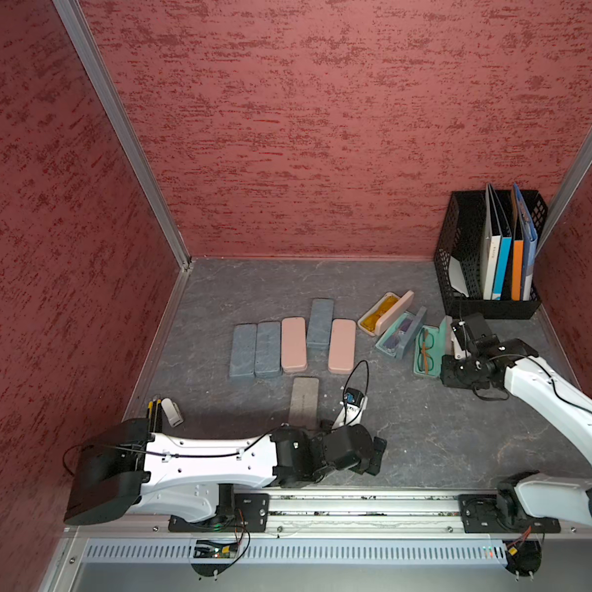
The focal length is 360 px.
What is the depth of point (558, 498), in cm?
55.5
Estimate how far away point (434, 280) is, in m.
1.18
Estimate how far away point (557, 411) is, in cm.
50.5
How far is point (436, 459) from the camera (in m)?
0.83
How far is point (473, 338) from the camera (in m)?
0.67
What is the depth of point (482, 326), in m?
0.68
